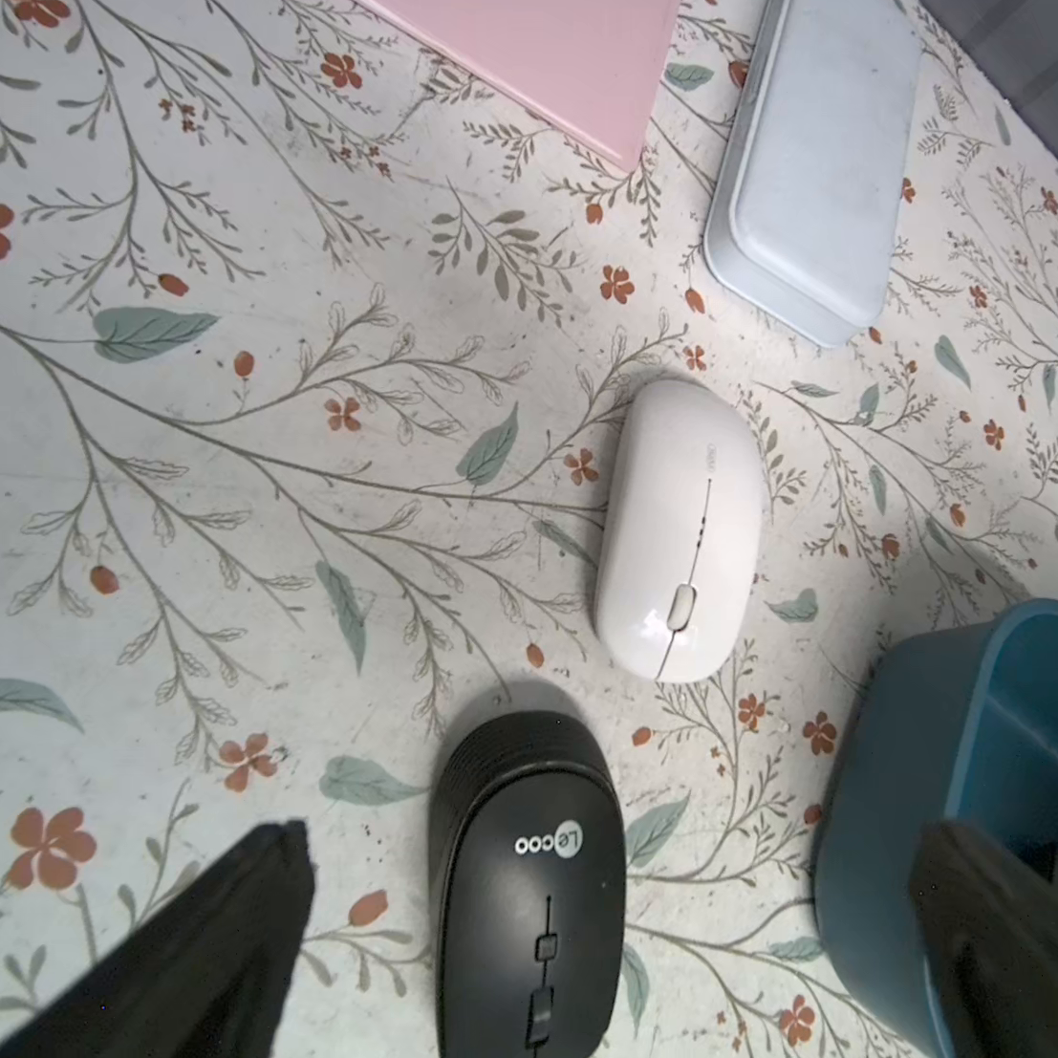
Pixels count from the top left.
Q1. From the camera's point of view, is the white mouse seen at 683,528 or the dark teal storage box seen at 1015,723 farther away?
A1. The more distant is the dark teal storage box.

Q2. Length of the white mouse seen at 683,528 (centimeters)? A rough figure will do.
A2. around 11 cm

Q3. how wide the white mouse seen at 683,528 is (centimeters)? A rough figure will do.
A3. About 6 cm.

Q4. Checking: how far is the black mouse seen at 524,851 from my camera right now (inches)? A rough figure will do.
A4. 7 in or so.

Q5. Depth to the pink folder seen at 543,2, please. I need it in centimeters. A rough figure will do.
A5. 28 cm from the camera.

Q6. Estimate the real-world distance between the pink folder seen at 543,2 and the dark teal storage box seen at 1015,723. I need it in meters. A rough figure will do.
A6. roughly 0.38 m

